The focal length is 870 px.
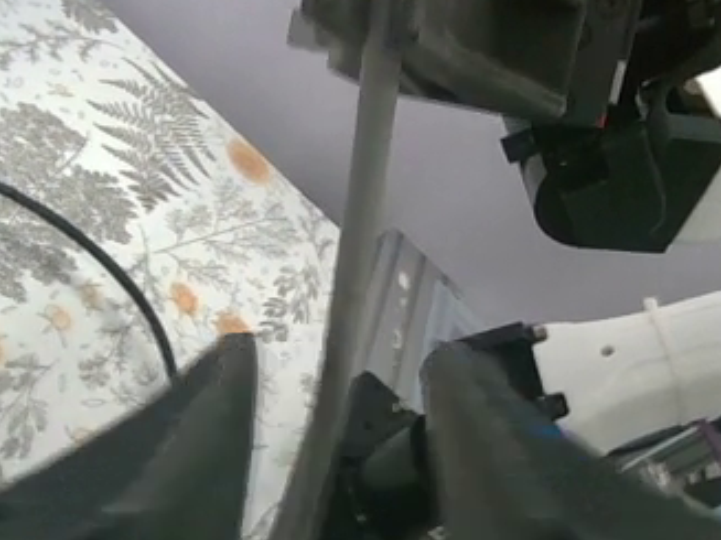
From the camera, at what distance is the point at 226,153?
650mm

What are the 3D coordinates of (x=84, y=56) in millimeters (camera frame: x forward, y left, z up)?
(590, 190, 147)

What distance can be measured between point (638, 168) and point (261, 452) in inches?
11.46

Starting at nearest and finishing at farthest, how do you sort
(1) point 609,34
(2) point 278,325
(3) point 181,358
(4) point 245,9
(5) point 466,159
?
1. (1) point 609,34
2. (3) point 181,358
3. (2) point 278,325
4. (4) point 245,9
5. (5) point 466,159

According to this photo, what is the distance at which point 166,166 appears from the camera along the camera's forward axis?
58.6 cm

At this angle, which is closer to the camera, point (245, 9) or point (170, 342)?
point (170, 342)

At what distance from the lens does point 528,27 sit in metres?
0.177

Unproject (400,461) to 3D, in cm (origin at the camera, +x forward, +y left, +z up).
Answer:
(50.4, -2.3, -11.1)

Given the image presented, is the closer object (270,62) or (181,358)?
(181,358)

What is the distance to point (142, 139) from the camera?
0.583 m

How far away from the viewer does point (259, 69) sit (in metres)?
0.694

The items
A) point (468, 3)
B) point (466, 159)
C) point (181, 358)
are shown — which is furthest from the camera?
point (466, 159)

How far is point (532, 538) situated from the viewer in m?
0.069

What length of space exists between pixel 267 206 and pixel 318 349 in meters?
0.124

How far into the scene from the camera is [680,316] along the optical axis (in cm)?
45.2

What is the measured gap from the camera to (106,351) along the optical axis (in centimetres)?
45.7

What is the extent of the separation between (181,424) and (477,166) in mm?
644

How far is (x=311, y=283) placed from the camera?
63.4cm

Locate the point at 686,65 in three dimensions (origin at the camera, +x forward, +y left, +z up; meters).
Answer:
(0.280, -0.106, 0.067)

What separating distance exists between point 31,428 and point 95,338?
7.1 centimetres

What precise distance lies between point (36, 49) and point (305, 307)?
24.8 centimetres

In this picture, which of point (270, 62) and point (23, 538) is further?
point (270, 62)

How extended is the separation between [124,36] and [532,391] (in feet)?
1.325
